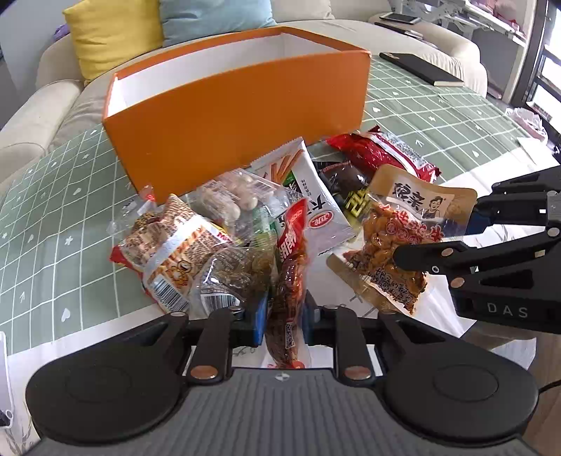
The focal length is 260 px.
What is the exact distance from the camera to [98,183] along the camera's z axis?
0.962 ft

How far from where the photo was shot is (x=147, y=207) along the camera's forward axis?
0.213 m

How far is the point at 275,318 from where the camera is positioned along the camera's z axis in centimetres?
13.5

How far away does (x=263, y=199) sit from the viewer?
0.711ft

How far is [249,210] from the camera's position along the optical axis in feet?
0.699

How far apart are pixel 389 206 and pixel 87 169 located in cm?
41.7

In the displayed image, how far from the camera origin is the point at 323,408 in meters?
0.049

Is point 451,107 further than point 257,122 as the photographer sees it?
Yes

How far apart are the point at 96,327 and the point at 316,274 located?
0.202 m

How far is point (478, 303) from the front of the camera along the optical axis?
0.084 m

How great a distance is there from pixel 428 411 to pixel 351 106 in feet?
1.048

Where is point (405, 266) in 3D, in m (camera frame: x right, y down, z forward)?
(0.077, 0.020, 0.150)

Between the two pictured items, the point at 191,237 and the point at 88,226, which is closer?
the point at 191,237

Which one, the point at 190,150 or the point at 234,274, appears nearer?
the point at 234,274

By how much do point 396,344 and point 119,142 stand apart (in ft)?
0.779

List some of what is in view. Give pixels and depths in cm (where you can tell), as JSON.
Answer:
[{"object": "black notebook", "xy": [420, 68], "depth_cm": 49.1}, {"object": "open orange box", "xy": [242, 116], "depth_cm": 23.0}, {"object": "yellow cushion", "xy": [112, 33]}, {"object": "long red snack packet", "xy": [290, 276], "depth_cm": 14.3}]

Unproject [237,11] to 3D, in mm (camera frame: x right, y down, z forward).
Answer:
(-166, -829, 703)

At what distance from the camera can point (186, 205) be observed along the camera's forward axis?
0.201 meters
